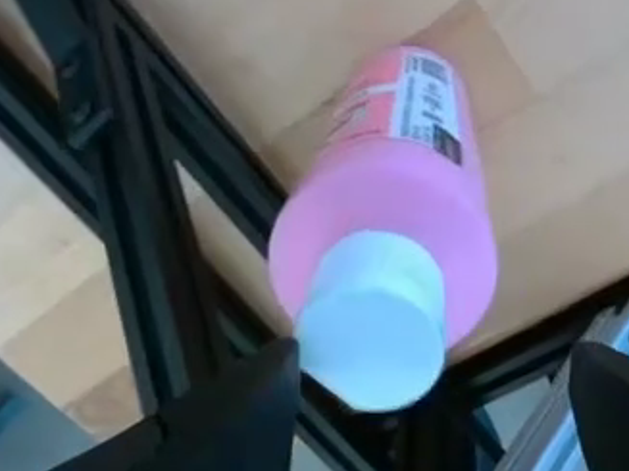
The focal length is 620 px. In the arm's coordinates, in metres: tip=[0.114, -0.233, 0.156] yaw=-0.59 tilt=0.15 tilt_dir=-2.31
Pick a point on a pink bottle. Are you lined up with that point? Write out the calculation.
Pink bottle: pixel (399, 195)
Where the gripper would land: (432, 364)
Offset right in the image ≈ -0.007 m
Offset up in the image ≈ 0.021 m
Image right, in the arm's axes = (cos(yaw), sin(yaw)) = (cos(-0.59), sin(-0.59)) = (0.831, -0.556)
Image up, in the arm's axes = (-sin(yaw), cos(yaw)) = (0.556, 0.831)
Move = offset right × image right + offset up × image up = -0.007 × (0.831, -0.556) + 0.021 × (0.556, 0.831) = (0.006, 0.021) m
Target = tip + move = (0.114, -0.233) + (0.006, 0.021) = (0.120, -0.212) m
Length of the move = √(0.006² + 0.021²) = 0.022 m
Lined up (within 0.02 m)? 0.022 ≥ 0.02, so no
